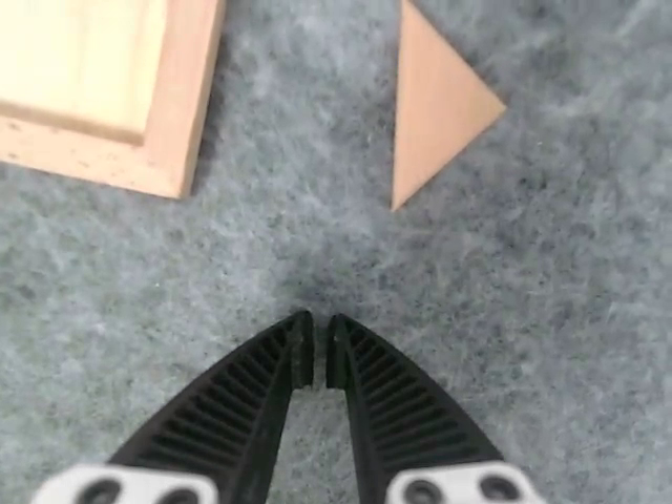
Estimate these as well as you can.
Input: What distance is the point at (86, 200) from the camera at, in millimeters? Answer in a sentence.
Output: The point at (86, 200) sits about 113 mm away.
Input: Where along the depth axis is the point at (656, 59), counting from the camera, in millimeters? Tell me briefly.
Output: Approximately 123 mm.
Input: Compute the depth of the tan triangle at (437, 104) in camera coordinates. Measure in millimeters. Answer in a sentence.
Output: The depth is 109 mm.
Input: Need the closer of the point at (104, 135) and the point at (601, 381) to the camera. Answer in a sentence.
Output: That would be the point at (104, 135).
Input: Tell me how far into the scene the point at (15, 407) sits, measured from the camera. Measure in millimeters. Tell me briefly.
Output: 117 mm or so.
Input: Check whether the point at (206, 405) lies at a greater depth than the point at (288, 288). Return a boolean.
Output: False
Input: Please compute the straight-line distance between the tan triangle at (437, 104) and the point at (104, 135). Measure in millimeters. Answer in a sentence.
Output: My estimate is 77 mm.
